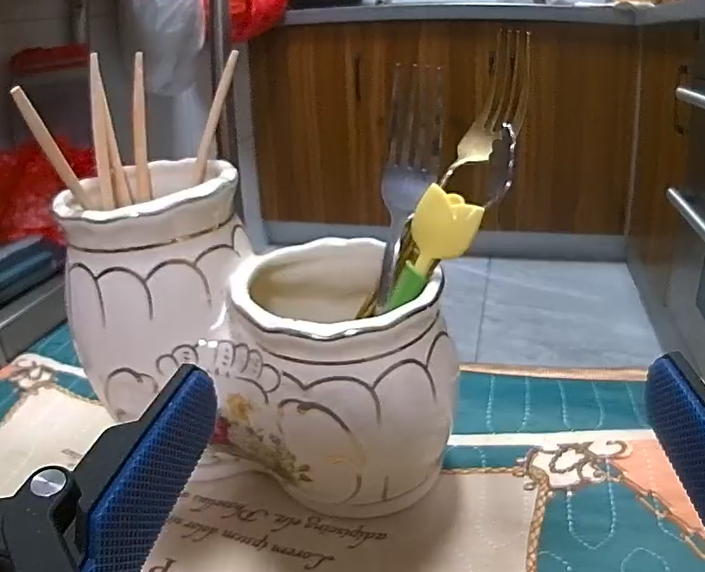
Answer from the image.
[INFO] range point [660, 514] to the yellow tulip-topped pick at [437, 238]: 15.2 cm.
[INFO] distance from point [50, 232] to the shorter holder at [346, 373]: 52.2 cm.
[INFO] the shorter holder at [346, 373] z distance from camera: 17.8 cm.
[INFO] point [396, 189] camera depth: 22.1 cm.
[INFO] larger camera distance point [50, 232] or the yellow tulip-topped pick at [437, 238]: Point [50, 232].
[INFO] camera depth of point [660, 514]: 18.6 cm.
